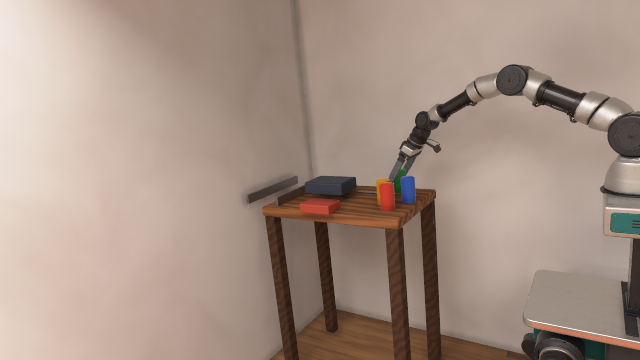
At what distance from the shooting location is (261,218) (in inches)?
74.45

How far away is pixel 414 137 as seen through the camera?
158.8 cm

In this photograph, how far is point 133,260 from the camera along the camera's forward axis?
137.0 centimetres

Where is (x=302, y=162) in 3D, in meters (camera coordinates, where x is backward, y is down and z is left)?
(-2.140, -0.090, 0.090)

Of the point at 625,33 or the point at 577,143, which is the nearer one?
the point at 625,33

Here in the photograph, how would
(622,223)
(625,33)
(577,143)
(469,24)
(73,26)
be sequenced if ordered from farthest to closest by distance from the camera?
(469,24), (577,143), (625,33), (73,26), (622,223)

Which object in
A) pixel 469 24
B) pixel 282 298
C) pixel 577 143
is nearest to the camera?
pixel 577 143

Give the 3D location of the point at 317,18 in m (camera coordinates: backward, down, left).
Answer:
(-1.985, -0.771, 0.012)

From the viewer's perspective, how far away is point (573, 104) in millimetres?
1169

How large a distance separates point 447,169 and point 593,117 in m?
0.725

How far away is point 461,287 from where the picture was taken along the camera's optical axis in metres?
1.912

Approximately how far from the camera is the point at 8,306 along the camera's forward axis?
1.080 meters

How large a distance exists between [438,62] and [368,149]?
510mm

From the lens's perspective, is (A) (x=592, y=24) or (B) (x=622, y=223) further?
(A) (x=592, y=24)

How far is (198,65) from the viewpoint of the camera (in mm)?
1563

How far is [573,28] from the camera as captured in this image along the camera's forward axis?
1.451 meters

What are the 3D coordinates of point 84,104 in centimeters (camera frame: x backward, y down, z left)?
(-122.2, -22.2, 69.2)

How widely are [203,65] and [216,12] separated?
0.227m

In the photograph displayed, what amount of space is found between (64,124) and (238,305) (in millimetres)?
998

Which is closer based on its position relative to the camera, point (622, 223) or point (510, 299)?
point (622, 223)

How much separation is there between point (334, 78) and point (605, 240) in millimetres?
1311

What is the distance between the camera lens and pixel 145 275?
55.47 inches

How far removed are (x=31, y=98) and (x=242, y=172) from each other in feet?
2.698
